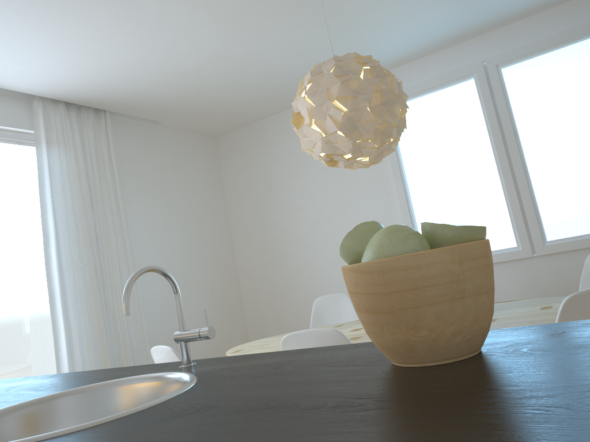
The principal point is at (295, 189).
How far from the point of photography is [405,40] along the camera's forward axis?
3962 millimetres

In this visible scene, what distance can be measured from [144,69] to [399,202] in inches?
91.2

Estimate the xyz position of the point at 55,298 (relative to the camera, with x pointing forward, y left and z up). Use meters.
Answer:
(3.50, 1.64, -0.76)

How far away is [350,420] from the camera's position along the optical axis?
478 mm

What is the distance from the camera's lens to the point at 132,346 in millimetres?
3896

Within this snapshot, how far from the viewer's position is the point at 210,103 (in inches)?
178

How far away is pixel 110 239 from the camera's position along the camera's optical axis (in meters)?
3.98

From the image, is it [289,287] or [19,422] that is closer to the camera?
[19,422]

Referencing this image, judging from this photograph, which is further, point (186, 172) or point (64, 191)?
point (186, 172)

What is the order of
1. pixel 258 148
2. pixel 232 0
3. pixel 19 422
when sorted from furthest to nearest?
1. pixel 258 148
2. pixel 232 0
3. pixel 19 422

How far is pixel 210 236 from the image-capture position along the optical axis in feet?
16.7

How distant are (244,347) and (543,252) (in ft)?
7.62

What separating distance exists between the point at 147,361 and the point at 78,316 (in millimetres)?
716

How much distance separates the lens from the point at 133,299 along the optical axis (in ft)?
13.2

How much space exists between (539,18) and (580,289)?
211cm

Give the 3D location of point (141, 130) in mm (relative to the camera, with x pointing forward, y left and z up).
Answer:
(4640, 1397, 533)

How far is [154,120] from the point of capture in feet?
15.3

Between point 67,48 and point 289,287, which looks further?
point 289,287

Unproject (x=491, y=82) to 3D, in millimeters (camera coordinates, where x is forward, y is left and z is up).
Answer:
(4033, -1551, 841)

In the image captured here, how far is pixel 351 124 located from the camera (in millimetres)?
2525

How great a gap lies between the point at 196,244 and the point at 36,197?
1.57 m

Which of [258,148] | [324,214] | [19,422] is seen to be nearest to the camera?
[19,422]

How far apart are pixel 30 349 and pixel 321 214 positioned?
2.60 metres
